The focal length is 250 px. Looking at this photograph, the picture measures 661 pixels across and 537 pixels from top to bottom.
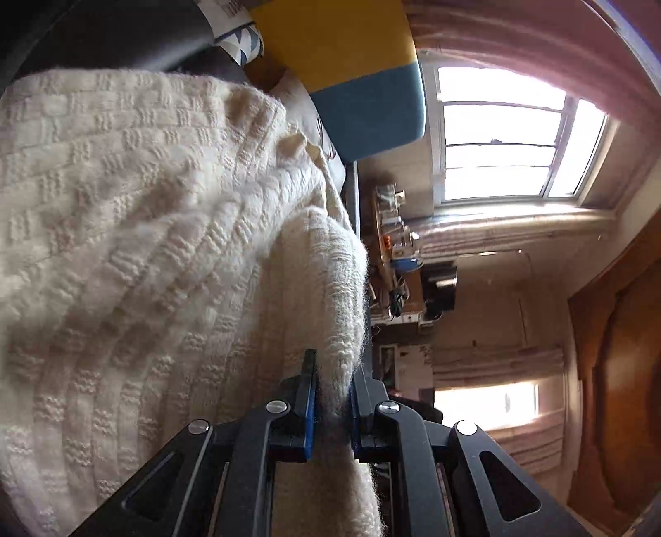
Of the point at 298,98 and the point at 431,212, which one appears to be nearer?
the point at 298,98

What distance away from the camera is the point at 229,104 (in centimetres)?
18.6

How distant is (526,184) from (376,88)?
58.35 inches

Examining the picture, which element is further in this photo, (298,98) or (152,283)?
(298,98)

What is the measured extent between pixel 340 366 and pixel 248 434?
2.11 inches

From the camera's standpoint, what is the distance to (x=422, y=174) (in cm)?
139.6

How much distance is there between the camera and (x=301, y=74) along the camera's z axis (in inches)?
23.26

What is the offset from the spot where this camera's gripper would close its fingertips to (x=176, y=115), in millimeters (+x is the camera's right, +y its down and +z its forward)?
(-116, -166, 1)

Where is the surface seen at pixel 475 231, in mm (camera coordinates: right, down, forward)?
(1021, -405, 1551)

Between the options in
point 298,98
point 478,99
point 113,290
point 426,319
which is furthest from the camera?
point 426,319

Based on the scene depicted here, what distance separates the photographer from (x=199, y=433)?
62 mm

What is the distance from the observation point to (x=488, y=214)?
60.64 inches

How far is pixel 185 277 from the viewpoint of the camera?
117 mm

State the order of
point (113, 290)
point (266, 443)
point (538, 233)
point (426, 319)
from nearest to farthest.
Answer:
1. point (266, 443)
2. point (113, 290)
3. point (538, 233)
4. point (426, 319)

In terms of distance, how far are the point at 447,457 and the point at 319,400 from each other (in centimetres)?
5.6

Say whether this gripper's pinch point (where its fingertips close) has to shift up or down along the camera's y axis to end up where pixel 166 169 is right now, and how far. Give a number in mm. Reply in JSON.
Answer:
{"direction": "up", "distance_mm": 113}

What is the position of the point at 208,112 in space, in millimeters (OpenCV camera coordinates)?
(-106, -154, 163)

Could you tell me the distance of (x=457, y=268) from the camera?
2.44m

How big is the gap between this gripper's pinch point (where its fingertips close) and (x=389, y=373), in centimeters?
292.2

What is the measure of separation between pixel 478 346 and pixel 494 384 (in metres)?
0.55

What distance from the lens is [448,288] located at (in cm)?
263.5

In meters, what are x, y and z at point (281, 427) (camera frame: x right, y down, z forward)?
(-0.016, 0.046, 0.075)

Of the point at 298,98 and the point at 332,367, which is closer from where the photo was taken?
the point at 332,367

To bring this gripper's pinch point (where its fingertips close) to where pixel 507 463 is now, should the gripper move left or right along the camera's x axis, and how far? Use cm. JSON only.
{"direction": "right", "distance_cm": 4.9}

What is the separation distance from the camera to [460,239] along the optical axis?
1.62m

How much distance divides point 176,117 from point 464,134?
1.56 metres

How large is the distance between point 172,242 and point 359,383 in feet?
0.36
